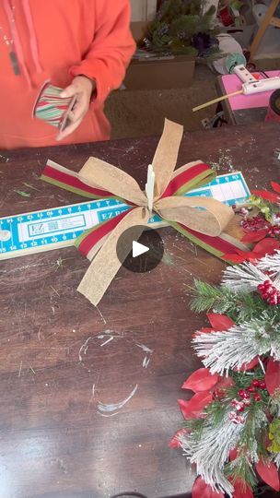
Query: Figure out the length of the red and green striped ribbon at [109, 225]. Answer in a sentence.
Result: It's 50 cm long.
